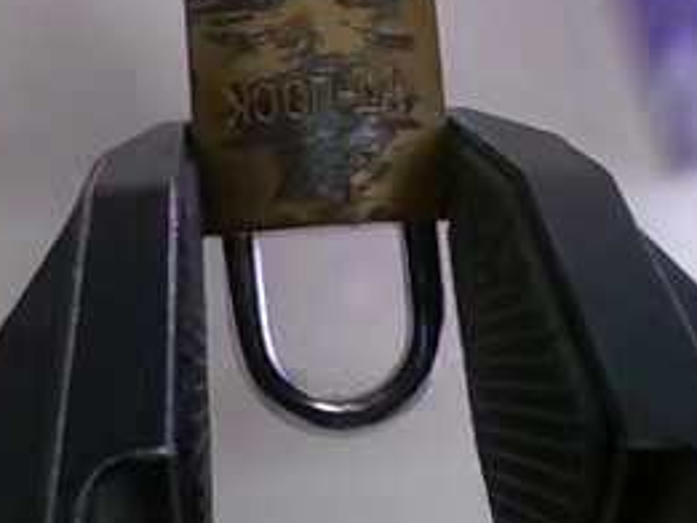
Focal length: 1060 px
Q1. Compare the depth of the surface at (271, 398) and the surface at (623, 449). Which is farther? Answer in JSON.
A1. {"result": "surface at (271, 398)"}

Q2. If I'm looking through this camera, how far away is the surface at (351, 68), in m? Answer in JSON.
A2. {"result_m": 0.096}

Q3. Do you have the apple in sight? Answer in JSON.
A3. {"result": false}

